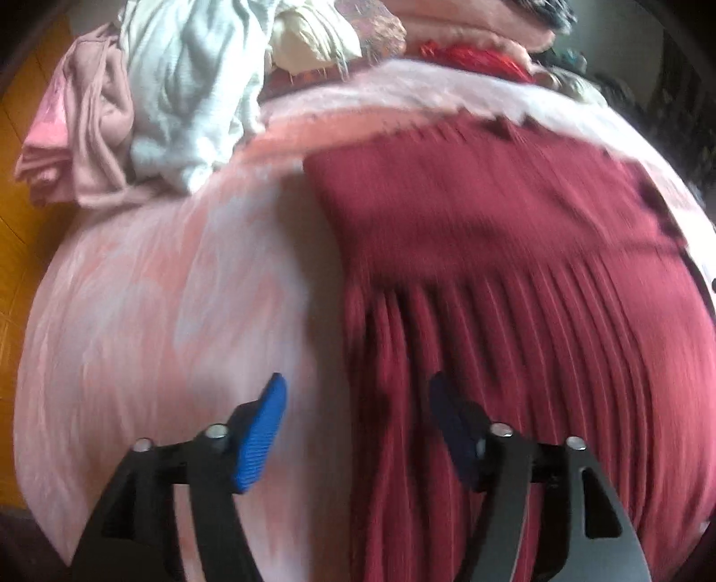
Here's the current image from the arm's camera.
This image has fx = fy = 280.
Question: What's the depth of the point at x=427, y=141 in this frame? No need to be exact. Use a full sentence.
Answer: Relative to the camera, the point at x=427, y=141 sits at a depth of 234 millimetres.

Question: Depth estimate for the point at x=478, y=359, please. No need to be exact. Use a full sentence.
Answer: The distance from the camera to the point at x=478, y=359 comes out to 143 millimetres.

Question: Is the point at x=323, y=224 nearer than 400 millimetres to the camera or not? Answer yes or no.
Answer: Yes

